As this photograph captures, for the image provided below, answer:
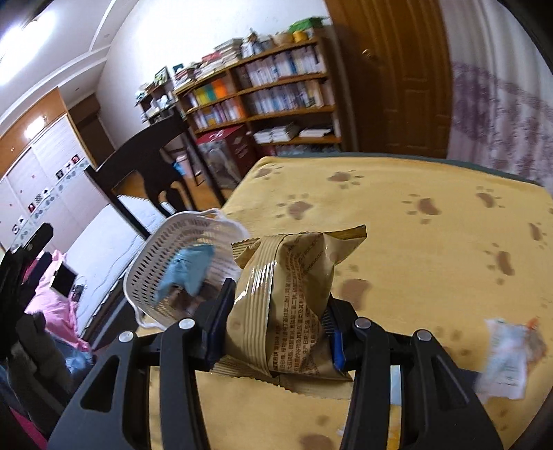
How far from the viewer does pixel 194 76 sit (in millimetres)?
1520

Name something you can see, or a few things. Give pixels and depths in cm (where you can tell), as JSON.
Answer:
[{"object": "tan snack packet", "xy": [290, 298], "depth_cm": 7.9}, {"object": "bench", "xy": [414, 242], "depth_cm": 25.2}, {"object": "white basket", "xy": [183, 242]}]

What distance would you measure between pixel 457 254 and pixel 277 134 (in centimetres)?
168.3

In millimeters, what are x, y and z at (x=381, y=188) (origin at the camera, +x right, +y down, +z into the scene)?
(188, -71, 341)

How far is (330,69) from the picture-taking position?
1.107m

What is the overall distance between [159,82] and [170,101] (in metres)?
0.377

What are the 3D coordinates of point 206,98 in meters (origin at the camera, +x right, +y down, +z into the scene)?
(-0.687, -1.299, 1.768)

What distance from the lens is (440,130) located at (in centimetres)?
108.7

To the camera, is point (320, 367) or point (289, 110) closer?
point (320, 367)

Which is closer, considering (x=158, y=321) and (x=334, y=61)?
(x=158, y=321)

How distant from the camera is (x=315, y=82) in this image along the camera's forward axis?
1207 mm

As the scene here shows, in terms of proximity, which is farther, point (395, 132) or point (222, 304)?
point (395, 132)

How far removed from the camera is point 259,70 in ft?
4.339

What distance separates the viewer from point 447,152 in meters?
1.158

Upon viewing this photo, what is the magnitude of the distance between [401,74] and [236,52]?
1.218 meters

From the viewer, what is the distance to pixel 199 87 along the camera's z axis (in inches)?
66.55

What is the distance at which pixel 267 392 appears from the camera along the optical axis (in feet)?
0.600
